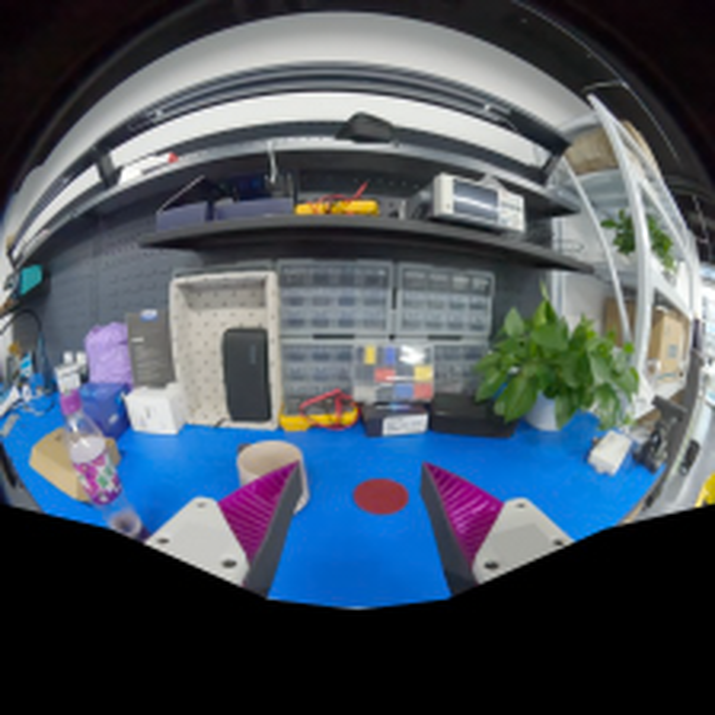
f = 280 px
[request] The white box near (151, 410): more than 0.21 m from the lens or not? Reply YES or NO.
[reply] YES.
[request] Estimate how far from the lens the green potted plant near (563, 365) is. Answer in m. Leave out the unit.
[reply] 0.439
[request] which is nearer, the spot at pixel (164, 167) or the spot at pixel (585, 304)
[reply] spot at pixel (164, 167)
[request] Find the blue table. Give the pixel, then the depth in m.
[reply] (352, 550), 0.300 m
[request] How far away from the viewer does the spot at pixel (269, 186) sit? Answer in m. Leave out the unit.
[reply] 0.588
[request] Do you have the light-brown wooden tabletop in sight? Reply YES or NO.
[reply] NO.
